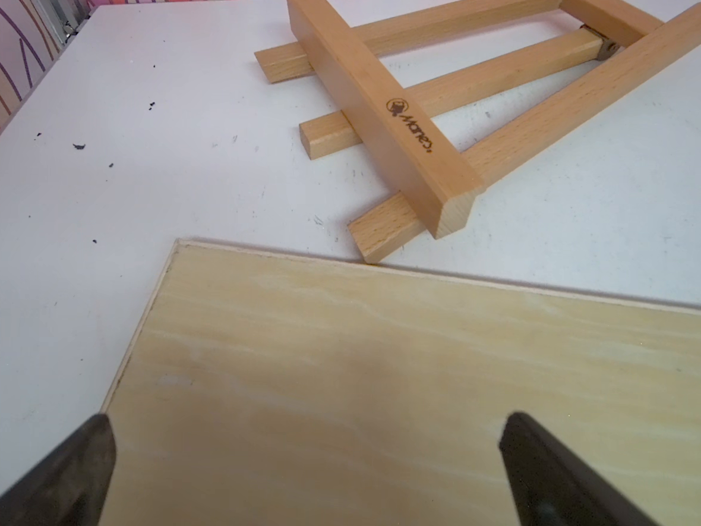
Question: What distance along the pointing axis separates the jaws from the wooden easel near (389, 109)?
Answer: Around 131 mm

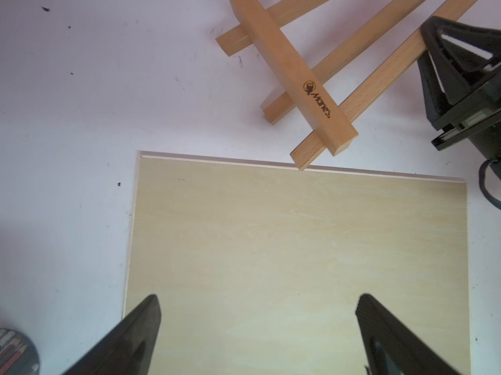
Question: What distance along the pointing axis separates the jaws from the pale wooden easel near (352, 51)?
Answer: Around 209 mm

